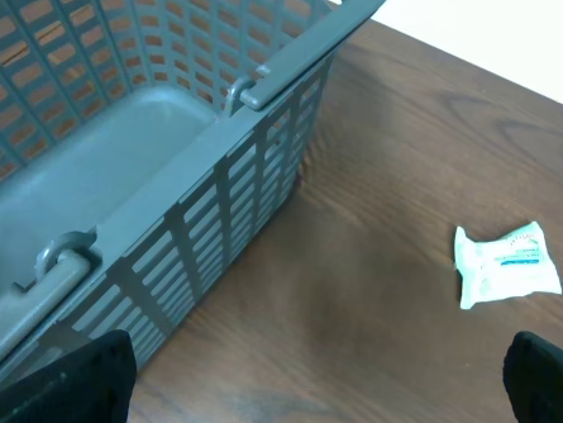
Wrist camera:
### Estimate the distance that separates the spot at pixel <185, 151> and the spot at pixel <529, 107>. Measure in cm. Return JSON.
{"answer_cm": 57.6}

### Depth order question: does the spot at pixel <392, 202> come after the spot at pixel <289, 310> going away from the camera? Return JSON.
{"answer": true}

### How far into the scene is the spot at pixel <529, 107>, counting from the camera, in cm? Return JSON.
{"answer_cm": 56.8}

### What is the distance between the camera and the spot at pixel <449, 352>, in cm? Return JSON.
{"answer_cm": 40.2}

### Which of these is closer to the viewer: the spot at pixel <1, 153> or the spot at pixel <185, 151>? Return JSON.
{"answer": "spot at pixel <185, 151>"}

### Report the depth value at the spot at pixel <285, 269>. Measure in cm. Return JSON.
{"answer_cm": 44.0}

